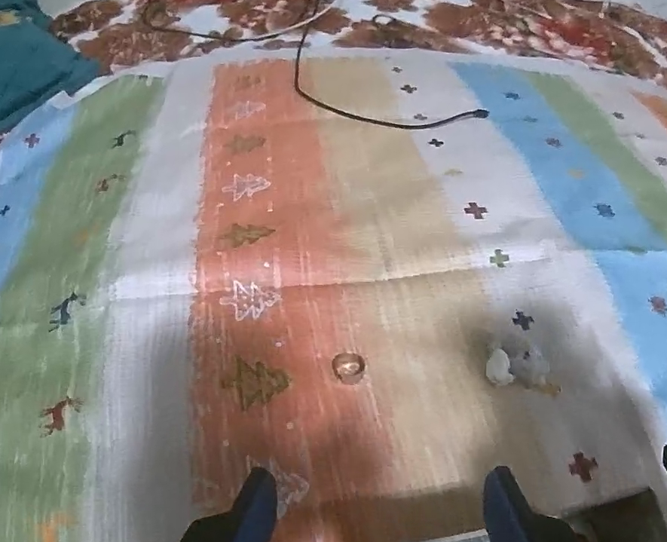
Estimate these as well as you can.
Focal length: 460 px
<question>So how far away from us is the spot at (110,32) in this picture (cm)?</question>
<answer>approximately 67.8 centimeters</answer>
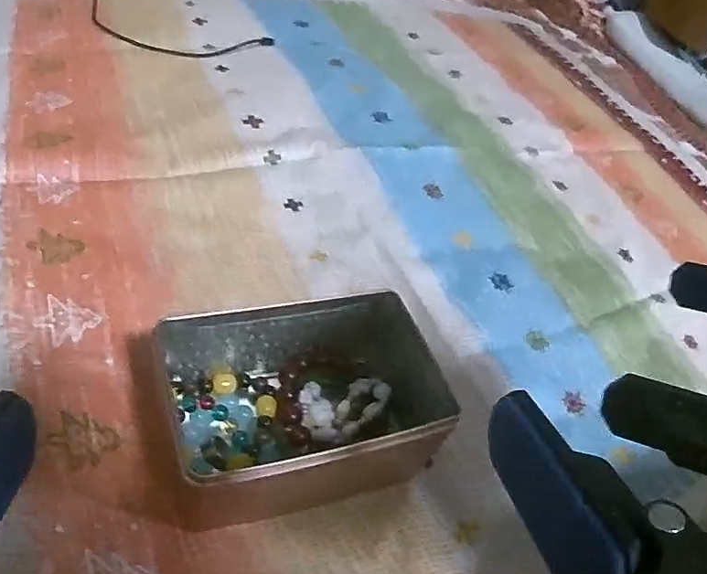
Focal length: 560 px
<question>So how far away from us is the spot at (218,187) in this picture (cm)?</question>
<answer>approximately 44.3 centimeters</answer>
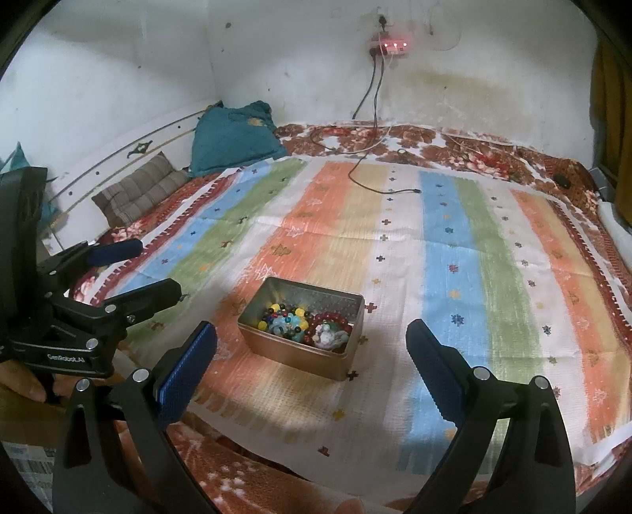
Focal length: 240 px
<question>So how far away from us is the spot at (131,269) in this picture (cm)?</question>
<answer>approximately 46.5 centimeters</answer>
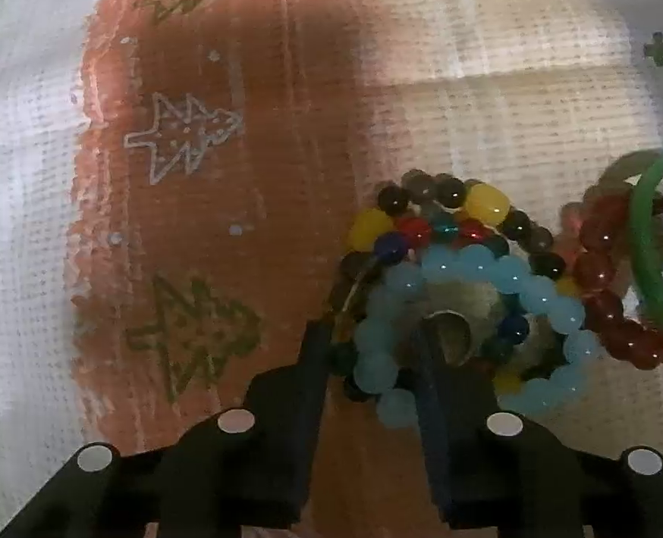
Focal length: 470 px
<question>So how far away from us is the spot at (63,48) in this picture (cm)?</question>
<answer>approximately 15.3 centimeters</answer>
